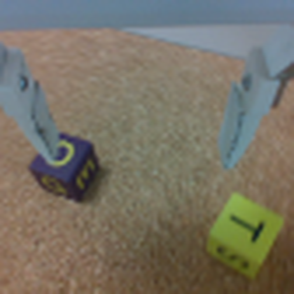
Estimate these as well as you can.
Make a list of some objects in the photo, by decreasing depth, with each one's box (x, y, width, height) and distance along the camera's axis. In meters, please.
purple letter cube: [32, 133, 66, 70], 0.263 m
yellow letter cube: [206, 192, 78, 84], 0.226 m

